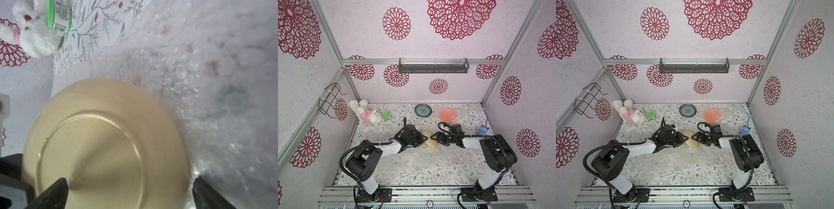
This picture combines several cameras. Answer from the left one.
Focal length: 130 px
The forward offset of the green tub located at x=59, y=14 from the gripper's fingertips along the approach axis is 345mm.
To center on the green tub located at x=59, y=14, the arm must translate left.
